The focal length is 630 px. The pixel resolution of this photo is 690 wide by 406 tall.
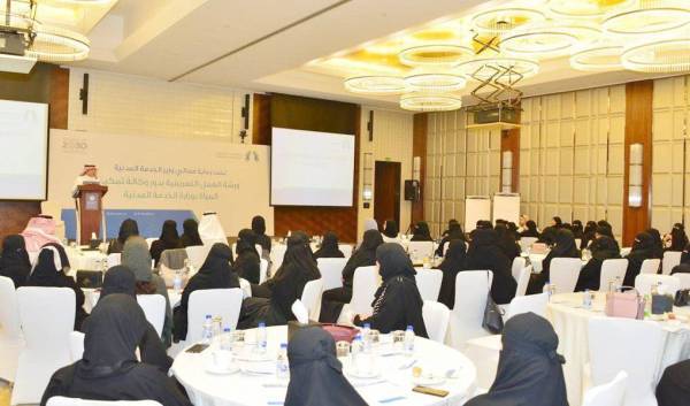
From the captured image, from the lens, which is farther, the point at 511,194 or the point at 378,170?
the point at 378,170

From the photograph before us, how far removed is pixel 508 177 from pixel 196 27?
359 inches

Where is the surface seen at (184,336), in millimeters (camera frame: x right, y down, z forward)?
(-1258, 1046, 4969)

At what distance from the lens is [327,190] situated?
1570cm

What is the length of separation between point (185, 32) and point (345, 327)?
23.1ft

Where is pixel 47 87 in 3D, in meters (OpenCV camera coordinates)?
(-5.75, -2.22, 12.24)

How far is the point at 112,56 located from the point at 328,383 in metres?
11.0

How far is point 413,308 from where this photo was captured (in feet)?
14.1

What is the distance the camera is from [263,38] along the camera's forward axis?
9.82 m

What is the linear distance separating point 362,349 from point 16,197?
1023cm

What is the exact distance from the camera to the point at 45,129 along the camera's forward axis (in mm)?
11891

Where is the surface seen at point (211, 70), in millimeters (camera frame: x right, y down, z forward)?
(-2640, -2606, 12484)

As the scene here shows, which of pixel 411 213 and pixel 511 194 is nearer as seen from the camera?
pixel 511 194

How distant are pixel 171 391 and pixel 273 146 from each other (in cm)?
1222

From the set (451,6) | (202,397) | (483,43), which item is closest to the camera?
(202,397)

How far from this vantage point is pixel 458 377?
323cm

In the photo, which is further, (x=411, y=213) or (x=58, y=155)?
(x=411, y=213)

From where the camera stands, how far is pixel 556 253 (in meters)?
8.12

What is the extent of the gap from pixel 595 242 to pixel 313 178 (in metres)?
7.89

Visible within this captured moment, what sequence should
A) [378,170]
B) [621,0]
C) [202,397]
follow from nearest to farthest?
[202,397] → [621,0] → [378,170]

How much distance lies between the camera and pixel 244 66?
1201cm

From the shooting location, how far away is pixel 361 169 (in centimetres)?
1708

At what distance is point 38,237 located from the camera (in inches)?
314
